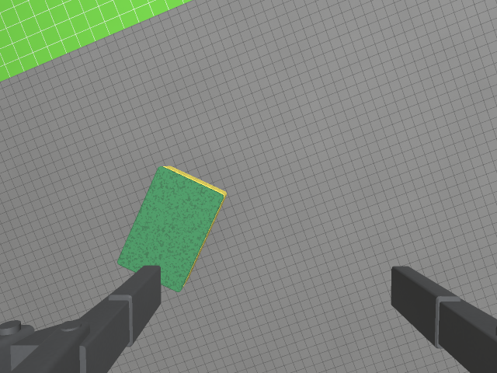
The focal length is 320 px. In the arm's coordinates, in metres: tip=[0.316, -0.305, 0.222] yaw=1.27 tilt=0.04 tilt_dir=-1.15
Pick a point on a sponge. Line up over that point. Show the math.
Sponge: at (172, 225)
Where the gripper would land: (267, 212)
Gap right in the picture ≈ -0.089 m
Gap up in the picture ≈ -0.008 m
Picture right, in the arm's axes = (cos(yaw), sin(yaw)) = (cos(1.27), sin(1.27)) = (0.296, 0.955)
Picture up, in the arm's axes = (-sin(yaw), cos(yaw)) = (-0.955, 0.296)
Move = gap right · picture right + gap up · picture up = -0.089 · (0.296, 0.955) + (-0.008) · (-0.955, 0.296) = (-0.019, -0.087) m
New position = tip + move = (0.316, -0.305) + (-0.019, -0.087) = (0.297, -0.392) m
Distance to move = √((-0.019)² + (-0.087)²) = 0.089 m
Lined up already (within 0.02 m)? 0.089 ≥ 0.02, so no
